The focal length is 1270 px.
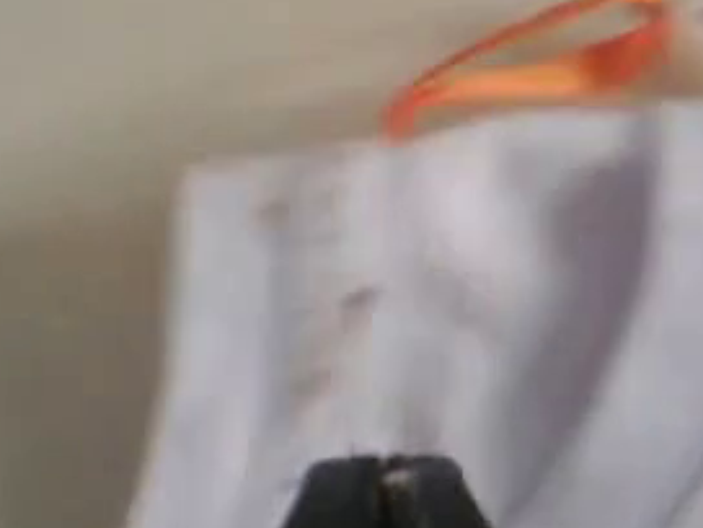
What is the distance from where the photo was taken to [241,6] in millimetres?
225

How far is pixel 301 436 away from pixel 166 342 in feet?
0.09

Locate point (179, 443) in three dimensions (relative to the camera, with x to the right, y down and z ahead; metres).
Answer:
(-0.026, 0.028, 0.198)

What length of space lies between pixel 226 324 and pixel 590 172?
6.4 centimetres

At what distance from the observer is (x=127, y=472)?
20.2 cm

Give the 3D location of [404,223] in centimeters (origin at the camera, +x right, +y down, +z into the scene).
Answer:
(0.9, -0.7, 20.5)

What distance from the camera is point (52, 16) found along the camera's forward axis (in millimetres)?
226

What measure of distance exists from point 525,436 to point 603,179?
4.4cm

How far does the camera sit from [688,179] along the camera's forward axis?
0.20 meters

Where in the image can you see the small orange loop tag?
(541, 63)

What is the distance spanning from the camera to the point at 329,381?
0.653 feet

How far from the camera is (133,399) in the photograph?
205mm

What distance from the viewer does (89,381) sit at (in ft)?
0.68

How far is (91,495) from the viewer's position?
0.20 m
